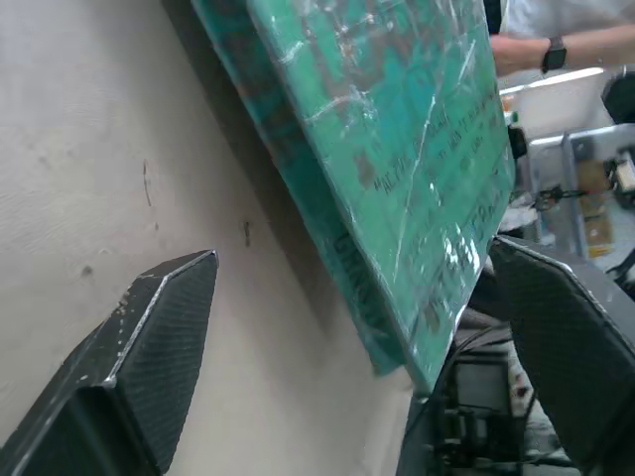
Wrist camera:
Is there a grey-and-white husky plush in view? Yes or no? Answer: no
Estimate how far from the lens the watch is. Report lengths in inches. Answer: about 30.6 inches
